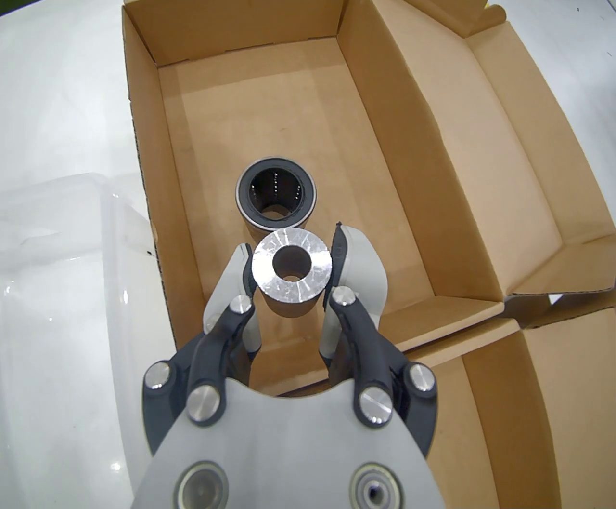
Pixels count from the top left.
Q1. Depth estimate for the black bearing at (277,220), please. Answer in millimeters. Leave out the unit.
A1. 140

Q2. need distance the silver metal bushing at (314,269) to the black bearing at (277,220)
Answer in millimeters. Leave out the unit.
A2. 46

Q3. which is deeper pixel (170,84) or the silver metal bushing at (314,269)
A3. pixel (170,84)

